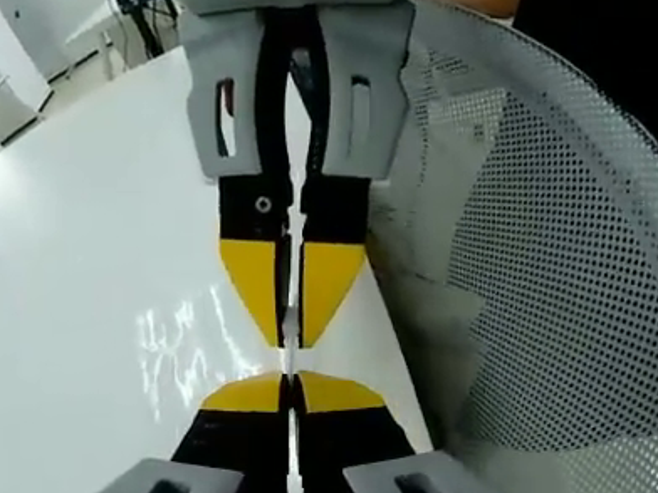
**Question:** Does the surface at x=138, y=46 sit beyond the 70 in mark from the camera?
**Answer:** No

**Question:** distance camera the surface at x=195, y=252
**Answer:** 0.319 m

